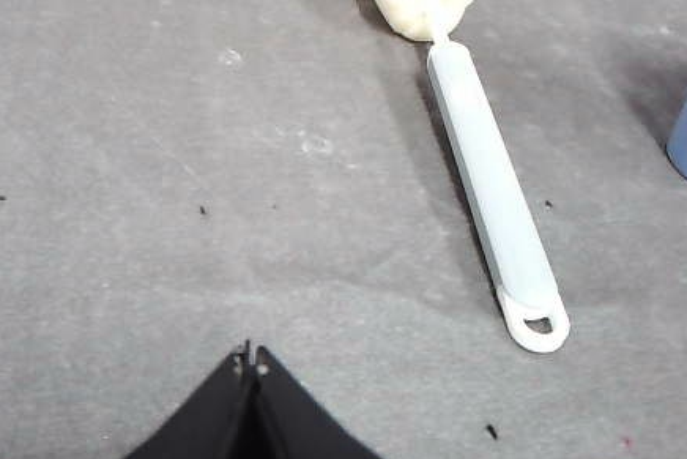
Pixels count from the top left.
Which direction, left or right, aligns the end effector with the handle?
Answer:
right
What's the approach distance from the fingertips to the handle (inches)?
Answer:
5.1
